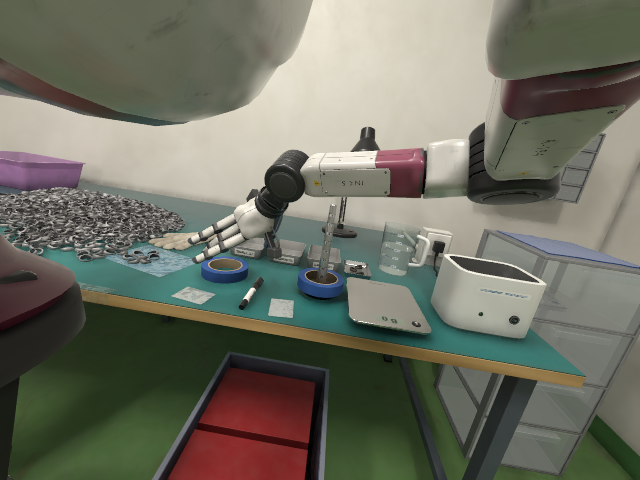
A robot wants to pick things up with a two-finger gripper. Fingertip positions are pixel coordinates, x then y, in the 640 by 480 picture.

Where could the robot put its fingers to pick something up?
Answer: [[241, 292], [262, 296]]

